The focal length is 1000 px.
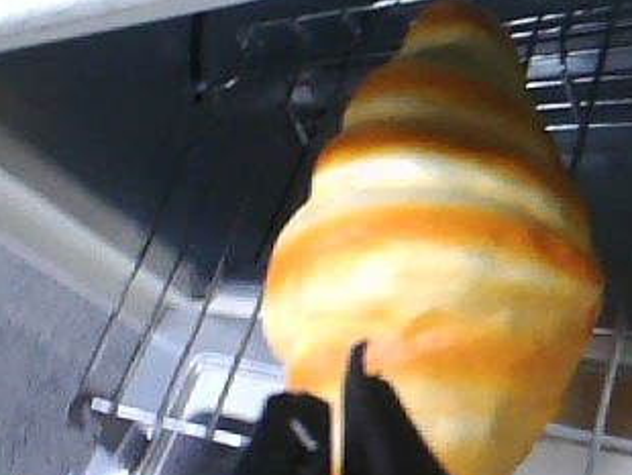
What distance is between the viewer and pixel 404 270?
21.1 centimetres

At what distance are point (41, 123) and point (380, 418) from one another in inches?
9.36

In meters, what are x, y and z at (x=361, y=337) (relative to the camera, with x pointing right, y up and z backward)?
(0.010, -0.021, -0.215)

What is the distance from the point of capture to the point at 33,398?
1.564ft

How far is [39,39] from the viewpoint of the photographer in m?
0.19

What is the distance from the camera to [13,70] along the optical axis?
11.98 inches

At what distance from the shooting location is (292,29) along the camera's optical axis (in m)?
0.38

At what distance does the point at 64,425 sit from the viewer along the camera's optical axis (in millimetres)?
450

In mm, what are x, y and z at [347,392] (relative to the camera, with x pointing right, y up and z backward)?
(4, -17, -114)

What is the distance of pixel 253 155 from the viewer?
37.7cm

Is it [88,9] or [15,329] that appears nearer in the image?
[88,9]

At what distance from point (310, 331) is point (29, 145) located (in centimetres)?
13.5

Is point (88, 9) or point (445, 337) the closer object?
point (88, 9)

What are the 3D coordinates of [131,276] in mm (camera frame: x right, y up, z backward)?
(-63, -13, -343)

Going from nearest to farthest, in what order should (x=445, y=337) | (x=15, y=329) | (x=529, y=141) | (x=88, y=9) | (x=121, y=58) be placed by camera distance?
(x=88, y=9)
(x=445, y=337)
(x=529, y=141)
(x=121, y=58)
(x=15, y=329)

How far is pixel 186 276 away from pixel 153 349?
3.2cm

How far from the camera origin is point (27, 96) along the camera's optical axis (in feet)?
1.01

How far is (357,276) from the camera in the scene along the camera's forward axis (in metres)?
0.22

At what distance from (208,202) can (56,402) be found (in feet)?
0.51

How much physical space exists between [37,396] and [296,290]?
28.3 cm

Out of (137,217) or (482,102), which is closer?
(482,102)

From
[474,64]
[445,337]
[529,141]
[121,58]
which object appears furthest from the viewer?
[121,58]

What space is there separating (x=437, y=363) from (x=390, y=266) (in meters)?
0.02
